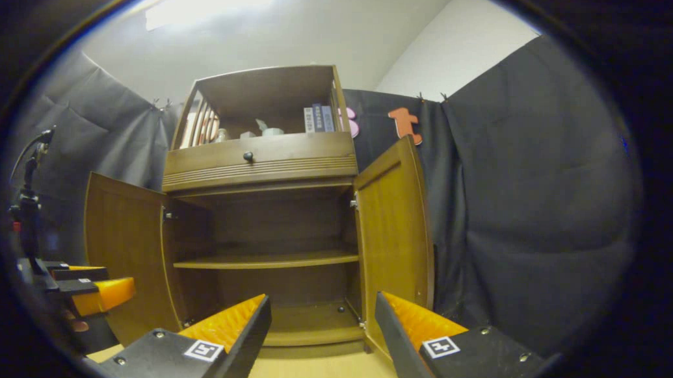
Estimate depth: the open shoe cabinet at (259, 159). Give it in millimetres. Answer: It's 529 millimetres away.
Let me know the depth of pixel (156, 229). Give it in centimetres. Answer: Around 39 centimetres.
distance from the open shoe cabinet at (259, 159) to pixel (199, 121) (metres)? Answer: Roughly 0.50 metres.
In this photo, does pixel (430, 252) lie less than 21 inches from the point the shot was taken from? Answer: yes
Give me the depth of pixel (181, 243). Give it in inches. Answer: It's 20 inches away.
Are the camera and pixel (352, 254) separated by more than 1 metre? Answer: no
